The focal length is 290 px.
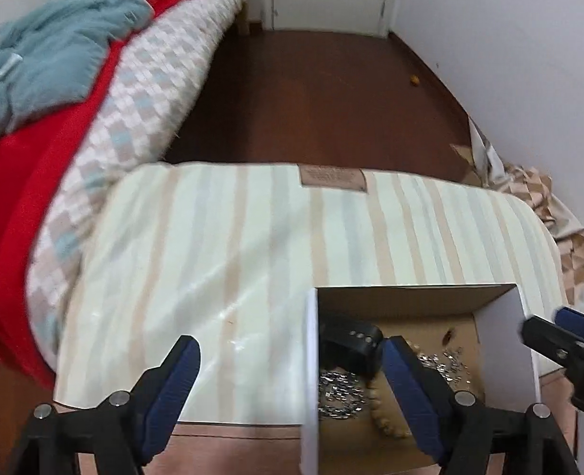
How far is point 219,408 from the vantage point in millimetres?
195

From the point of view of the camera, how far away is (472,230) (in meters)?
0.298

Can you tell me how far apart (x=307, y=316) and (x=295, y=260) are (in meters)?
0.098

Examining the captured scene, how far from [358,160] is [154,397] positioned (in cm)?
102.8

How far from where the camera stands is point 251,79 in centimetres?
129.2

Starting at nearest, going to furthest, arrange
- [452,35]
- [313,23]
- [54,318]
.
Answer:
1. [54,318]
2. [452,35]
3. [313,23]

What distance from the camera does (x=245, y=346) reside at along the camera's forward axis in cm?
22.3

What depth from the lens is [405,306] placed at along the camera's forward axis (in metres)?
0.213

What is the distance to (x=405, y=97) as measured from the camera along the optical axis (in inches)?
50.70

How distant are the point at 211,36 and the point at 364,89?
867 millimetres

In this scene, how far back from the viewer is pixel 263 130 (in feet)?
3.502

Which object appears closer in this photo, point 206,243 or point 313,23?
point 206,243

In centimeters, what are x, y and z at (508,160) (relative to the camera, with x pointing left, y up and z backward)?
(-85.3, 32.3, -90.0)

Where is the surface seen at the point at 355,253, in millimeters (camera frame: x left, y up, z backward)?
(-60, -15, -274)

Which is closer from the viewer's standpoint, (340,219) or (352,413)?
(352,413)

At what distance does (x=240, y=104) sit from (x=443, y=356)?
1.215 meters

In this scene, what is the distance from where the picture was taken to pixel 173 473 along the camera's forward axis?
160 mm

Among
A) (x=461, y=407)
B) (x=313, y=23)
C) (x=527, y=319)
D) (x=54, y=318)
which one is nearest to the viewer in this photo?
(x=461, y=407)

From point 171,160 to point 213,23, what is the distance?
1.662ft

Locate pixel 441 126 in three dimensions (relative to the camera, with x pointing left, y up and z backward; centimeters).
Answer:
(-70.1, 53.8, -118.2)

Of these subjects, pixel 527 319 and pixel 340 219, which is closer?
pixel 527 319

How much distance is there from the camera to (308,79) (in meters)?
1.309

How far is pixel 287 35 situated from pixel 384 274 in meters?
2.042
